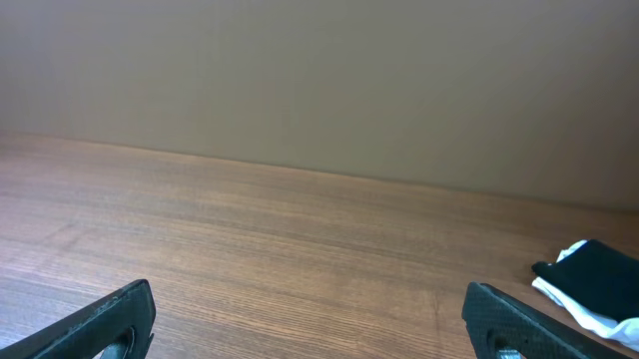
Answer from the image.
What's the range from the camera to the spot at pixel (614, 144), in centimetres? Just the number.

51.7

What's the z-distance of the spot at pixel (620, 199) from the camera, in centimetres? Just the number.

55.0

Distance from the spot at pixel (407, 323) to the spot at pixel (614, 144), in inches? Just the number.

19.0

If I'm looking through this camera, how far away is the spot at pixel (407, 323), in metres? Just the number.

0.317

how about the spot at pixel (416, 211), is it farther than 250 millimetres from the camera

yep

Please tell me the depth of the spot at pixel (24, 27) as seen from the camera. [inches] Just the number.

25.1

